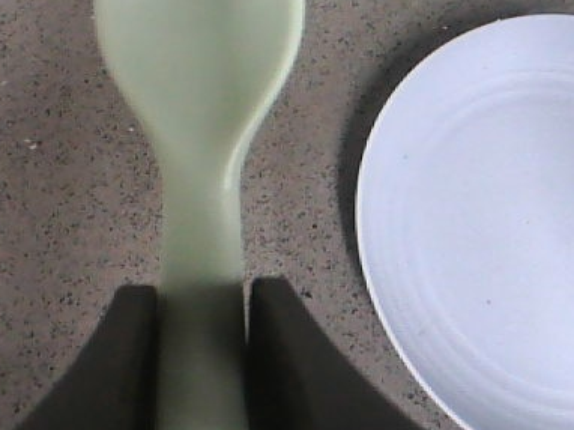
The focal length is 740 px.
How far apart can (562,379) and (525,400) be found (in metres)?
0.02

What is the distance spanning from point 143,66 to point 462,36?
0.29 metres

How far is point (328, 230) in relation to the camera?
38.0 cm

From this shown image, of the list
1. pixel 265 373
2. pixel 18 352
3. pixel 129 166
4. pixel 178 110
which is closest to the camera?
pixel 265 373

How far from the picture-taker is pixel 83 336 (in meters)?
0.35

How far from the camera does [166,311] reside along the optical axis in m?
0.11

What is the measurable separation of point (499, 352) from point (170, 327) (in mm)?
294

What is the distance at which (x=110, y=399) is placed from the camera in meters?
0.08

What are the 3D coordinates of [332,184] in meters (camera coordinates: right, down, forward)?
(0.023, -0.016, 0.386)

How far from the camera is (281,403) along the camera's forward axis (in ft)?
0.29

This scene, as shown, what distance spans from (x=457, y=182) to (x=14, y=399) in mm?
238

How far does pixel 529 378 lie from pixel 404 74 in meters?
0.16

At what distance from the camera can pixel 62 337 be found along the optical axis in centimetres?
34.7

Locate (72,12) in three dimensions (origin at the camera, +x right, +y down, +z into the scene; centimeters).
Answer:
(-11.4, -10.8, 38.1)

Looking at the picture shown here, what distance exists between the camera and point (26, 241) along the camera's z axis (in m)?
0.35

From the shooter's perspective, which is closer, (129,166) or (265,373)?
(265,373)

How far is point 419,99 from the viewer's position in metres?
0.38

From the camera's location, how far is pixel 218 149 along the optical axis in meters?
0.12

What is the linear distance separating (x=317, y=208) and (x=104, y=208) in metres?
0.11

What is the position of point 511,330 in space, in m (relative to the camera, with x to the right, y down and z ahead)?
(0.106, 0.054, 0.379)

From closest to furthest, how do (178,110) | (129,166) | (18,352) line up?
(178,110)
(18,352)
(129,166)

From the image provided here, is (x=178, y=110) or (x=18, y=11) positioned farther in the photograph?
(x=18, y=11)

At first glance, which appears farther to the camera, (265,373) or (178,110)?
(178,110)
